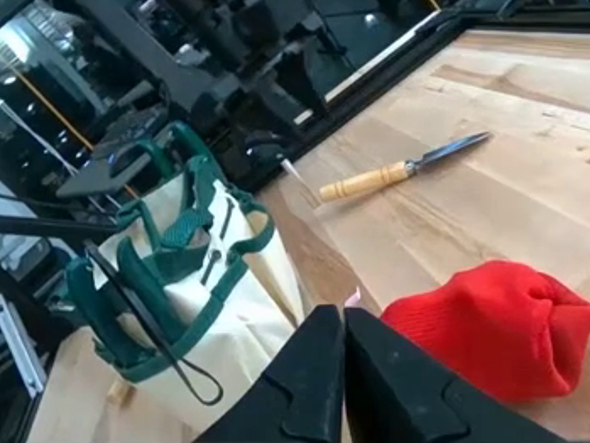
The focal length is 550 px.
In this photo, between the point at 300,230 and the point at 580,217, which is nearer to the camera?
the point at 580,217

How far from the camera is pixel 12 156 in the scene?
359.5cm

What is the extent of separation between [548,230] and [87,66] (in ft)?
12.210

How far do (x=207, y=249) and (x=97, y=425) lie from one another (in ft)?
0.999

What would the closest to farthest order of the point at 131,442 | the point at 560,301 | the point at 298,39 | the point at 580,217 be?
1. the point at 560,301
2. the point at 580,217
3. the point at 131,442
4. the point at 298,39

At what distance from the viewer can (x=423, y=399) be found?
6.6 cm

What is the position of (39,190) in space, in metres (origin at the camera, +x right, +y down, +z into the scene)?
(-1.714, -0.209, 3.685)

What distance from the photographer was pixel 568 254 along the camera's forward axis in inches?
13.03

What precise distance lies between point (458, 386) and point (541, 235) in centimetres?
32.0

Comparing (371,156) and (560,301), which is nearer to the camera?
(560,301)

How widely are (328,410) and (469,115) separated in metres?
0.534

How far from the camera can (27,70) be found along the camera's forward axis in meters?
3.495

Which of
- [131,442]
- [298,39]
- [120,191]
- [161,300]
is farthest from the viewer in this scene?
[120,191]

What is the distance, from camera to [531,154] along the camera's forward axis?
1.429 ft

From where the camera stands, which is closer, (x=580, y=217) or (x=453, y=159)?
(x=580, y=217)

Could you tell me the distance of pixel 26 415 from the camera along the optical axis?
652mm

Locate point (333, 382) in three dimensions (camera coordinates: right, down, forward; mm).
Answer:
(5, 21, 72)

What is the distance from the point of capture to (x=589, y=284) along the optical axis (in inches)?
11.99

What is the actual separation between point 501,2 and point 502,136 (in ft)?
0.913

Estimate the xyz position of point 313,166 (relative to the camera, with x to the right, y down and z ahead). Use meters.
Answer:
(0.024, -0.071, 0.711)

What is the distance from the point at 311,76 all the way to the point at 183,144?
167 mm

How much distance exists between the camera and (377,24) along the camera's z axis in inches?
151.69

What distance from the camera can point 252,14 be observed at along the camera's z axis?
0.501 m
